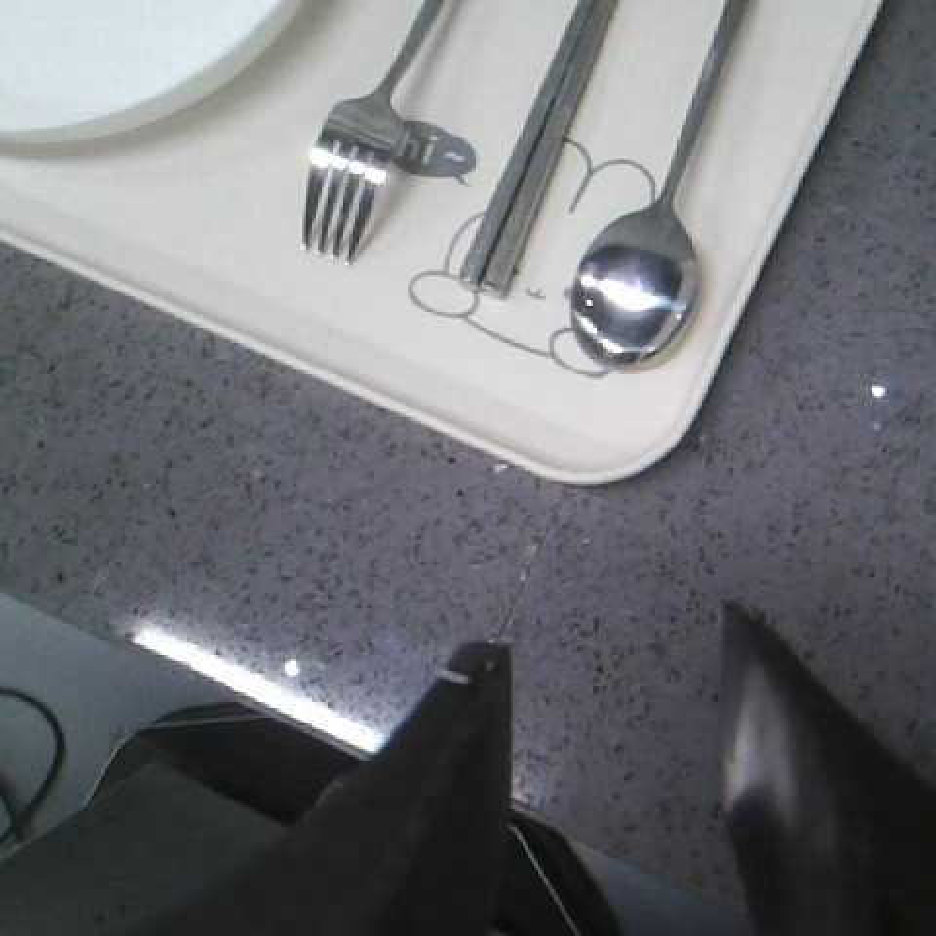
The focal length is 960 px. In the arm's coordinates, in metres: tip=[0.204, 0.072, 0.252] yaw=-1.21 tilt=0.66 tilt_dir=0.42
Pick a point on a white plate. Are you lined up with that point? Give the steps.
White plate: at (77, 69)
Spot straight below the gripper: (648, 728)
Gap right in the image ≈ -0.180 m
Gap up in the image ≈ 0.209 m
Image right, in the arm's axes = (cos(yaw), sin(yaw)) = (cos(-1.21), sin(-1.21)) = (0.353, -0.936)
Image up, in the arm's axes = (-sin(yaw), cos(yaw)) = (0.936, 0.353)
Move = gap right × image right + gap up × image up = -0.180 × (0.353, -0.936) + 0.209 × (0.936, 0.353) = (0.132, 0.242) m
Target = tip + move = (0.204, 0.072) + (0.132, 0.242) = (0.336, 0.314) m
Distance to move = √(0.132² + 0.242²) = 0.276 m
Lined up (within 0.02 m)? 0.276 ≥ 0.02, so no
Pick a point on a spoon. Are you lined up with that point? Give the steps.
Spoon: at (636, 281)
Spot straight below the gripper: (648, 728)
Gap right in the image ≈ 0.000 m
Gap up in the image ≈ 0.127 m
Image right, in the arm's axes = (cos(yaw), sin(yaw)) = (cos(-1.21), sin(-1.21)) = (0.353, -0.936)
Image up, in the arm's axes = (-sin(yaw), cos(yaw)) = (0.936, 0.353)
Move = gap right × image right + gap up × image up = 0.000 × (0.353, -0.936) + 0.127 × (0.936, 0.353) = (0.119, 0.045) m
Target = tip + move = (0.204, 0.072) + (0.119, 0.045) = (0.323, 0.117) m
Distance to move = √(0.119² + 0.045²) = 0.127 m
Lined up (within 0.02 m)? 0.127 ≥ 0.02, so no
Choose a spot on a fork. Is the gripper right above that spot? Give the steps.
Fork: at (363, 135)
Spot straight below the gripper: (648, 728)
Gap right in the image ≈ -0.083 m
Gap up in the image ≈ 0.177 m
Image right, in the arm's axes = (cos(yaw), sin(yaw)) = (cos(-1.21), sin(-1.21)) = (0.353, -0.936)
Image up, in the arm's axes = (-sin(yaw), cos(yaw)) = (0.936, 0.353)
Move = gap right × image right + gap up × image up = -0.083 × (0.353, -0.936) + 0.177 × (0.936, 0.353) = (0.136, 0.140) m
Target = tip + move = (0.204, 0.072) + (0.136, 0.140) = (0.340, 0.212) m
Distance to move = √(0.136² + 0.140²) = 0.195 m
Lined up (within 0.02 m)? 0.195 ≥ 0.02, so no
